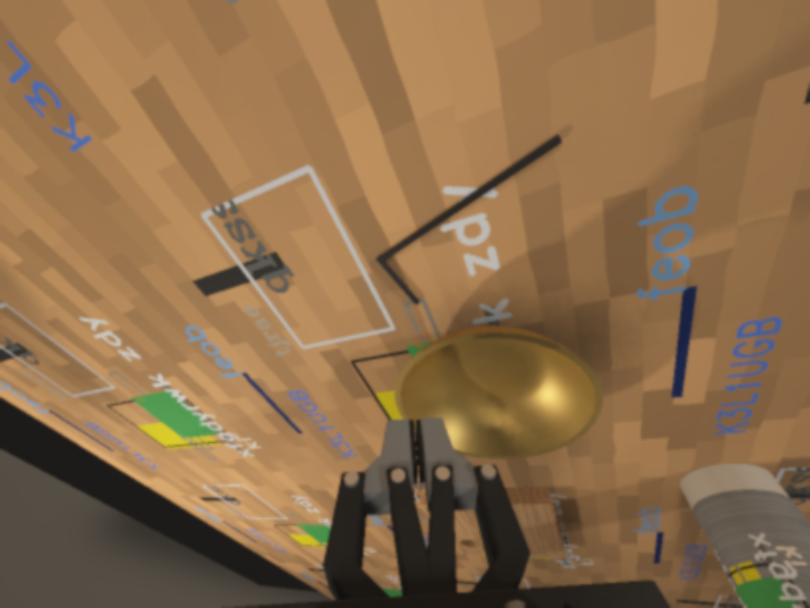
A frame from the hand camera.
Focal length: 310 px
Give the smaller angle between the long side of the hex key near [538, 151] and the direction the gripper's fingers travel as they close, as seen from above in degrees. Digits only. 38
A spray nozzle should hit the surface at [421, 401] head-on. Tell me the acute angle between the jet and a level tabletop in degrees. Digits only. 35
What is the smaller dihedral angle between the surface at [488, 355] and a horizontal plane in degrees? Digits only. 0
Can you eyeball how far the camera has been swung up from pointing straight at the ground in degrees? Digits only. 37
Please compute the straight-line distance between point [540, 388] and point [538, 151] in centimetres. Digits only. 12
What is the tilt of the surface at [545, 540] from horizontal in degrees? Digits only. 0
